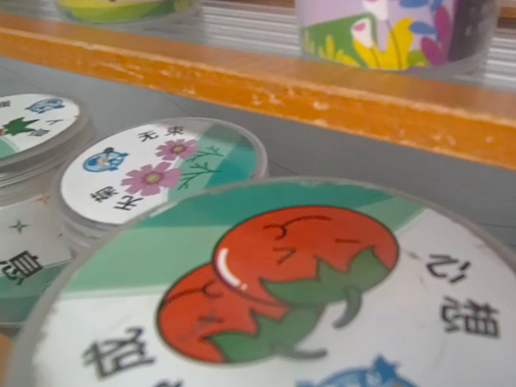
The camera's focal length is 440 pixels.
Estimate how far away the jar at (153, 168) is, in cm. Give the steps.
Physical size ≈ 8.1 cm
Endpoints: (60, 205), (250, 131)
Size in the image = √((250 − 60)² + (205 − 131)²) = 204 px
Distance from the camera = focal length × physical size / size in the image = 440 × 8.1 / 204 = 17.5 cm
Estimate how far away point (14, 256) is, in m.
0.204
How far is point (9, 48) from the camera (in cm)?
15.6
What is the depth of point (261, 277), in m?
0.070
